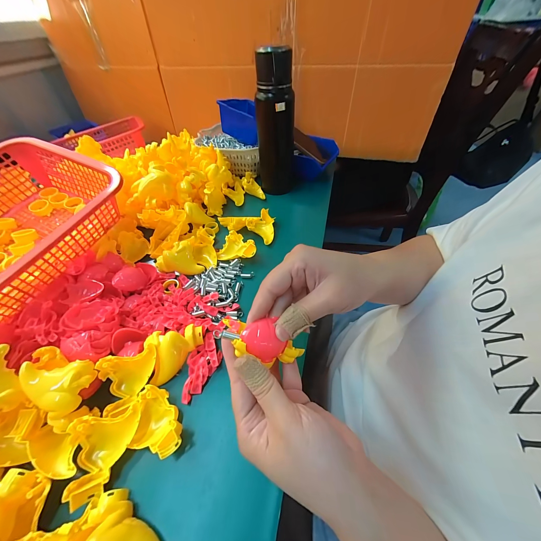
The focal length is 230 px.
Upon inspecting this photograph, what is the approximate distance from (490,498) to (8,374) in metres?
0.407

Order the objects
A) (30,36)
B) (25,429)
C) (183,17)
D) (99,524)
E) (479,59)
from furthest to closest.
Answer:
1. (479,59)
2. (30,36)
3. (183,17)
4. (25,429)
5. (99,524)

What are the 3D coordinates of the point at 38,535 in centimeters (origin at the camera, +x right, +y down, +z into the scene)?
(-17.9, 20.4, 17.8)

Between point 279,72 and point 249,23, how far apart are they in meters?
0.272

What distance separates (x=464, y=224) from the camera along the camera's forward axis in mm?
280

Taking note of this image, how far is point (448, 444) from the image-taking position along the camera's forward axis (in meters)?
0.190

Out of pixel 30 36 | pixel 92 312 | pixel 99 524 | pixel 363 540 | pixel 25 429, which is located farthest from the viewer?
pixel 30 36

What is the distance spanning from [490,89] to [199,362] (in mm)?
1082

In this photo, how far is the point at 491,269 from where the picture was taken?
0.212 meters

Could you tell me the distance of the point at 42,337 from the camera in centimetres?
26.1

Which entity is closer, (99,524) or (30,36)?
(99,524)

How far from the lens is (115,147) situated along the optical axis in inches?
21.25

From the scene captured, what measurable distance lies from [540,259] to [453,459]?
169 mm

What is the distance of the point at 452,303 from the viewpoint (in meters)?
0.233

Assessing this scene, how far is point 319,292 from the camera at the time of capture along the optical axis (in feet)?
0.652

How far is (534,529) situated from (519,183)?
10.70 inches

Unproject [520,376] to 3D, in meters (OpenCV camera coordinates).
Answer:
(0.171, 0.073, 0.161)

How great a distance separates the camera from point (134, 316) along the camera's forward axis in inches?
12.32

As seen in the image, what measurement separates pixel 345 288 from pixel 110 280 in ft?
1.058

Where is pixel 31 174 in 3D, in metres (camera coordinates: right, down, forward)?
(-0.378, -0.151, 0.366)

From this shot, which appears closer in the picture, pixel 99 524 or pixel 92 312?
pixel 99 524

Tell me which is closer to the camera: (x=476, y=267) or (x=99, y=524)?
(x=99, y=524)

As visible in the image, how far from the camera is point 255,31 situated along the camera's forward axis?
1.889 ft
